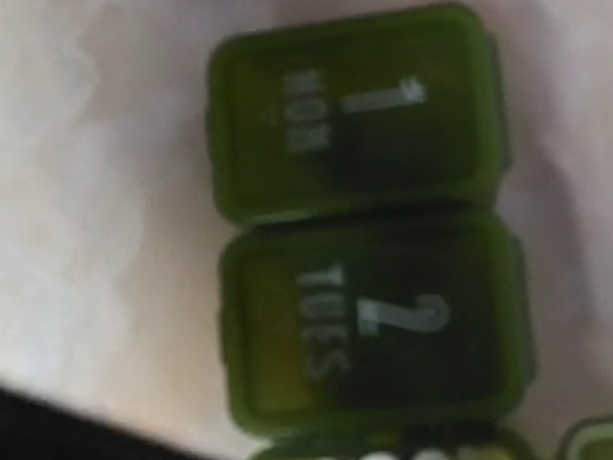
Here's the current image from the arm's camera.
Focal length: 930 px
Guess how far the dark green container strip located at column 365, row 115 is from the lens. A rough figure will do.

The distance from the camera to the dark green container strip located at column 365, row 115 is 12 cm.

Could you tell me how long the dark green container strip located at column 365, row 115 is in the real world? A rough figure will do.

End to end, the dark green container strip located at column 365, row 115 spans about 4 cm.

